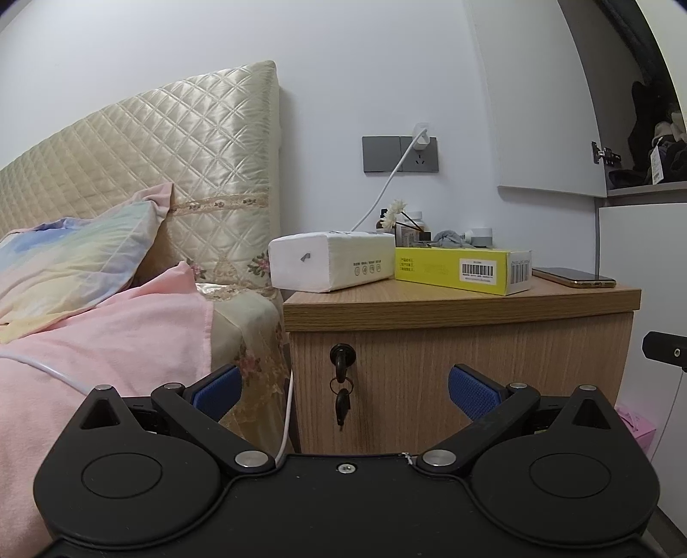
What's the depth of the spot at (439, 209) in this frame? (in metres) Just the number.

0.699

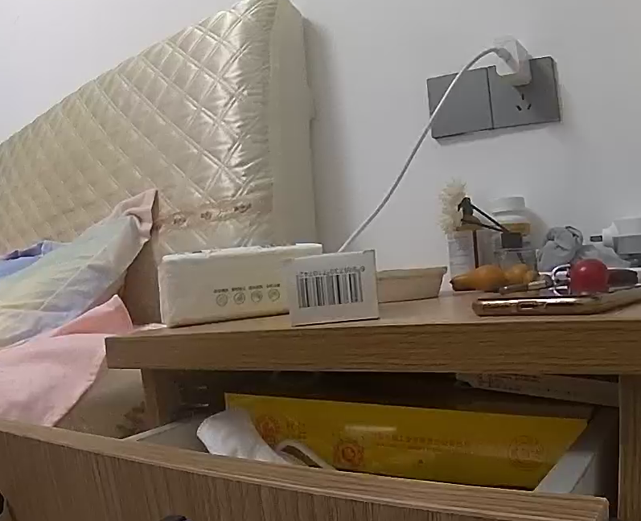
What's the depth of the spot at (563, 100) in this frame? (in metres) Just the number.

0.686

